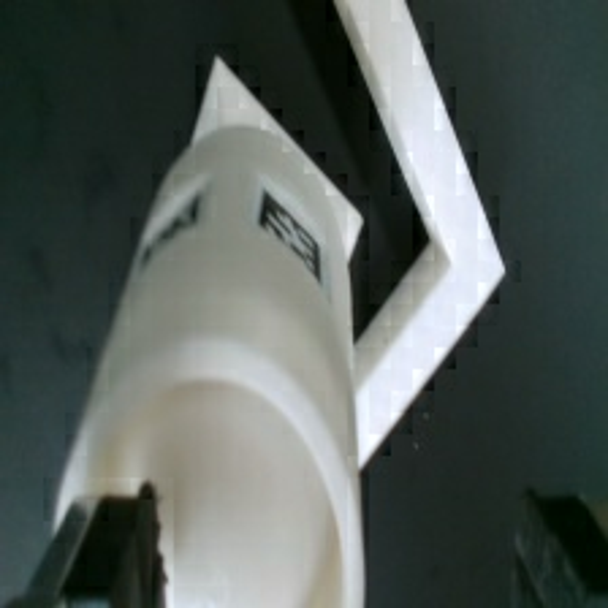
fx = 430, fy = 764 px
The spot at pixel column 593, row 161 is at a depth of 237 mm.
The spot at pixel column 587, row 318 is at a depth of 252 mm.
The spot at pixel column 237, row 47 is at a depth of 213 mm.
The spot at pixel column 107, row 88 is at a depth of 212 mm.
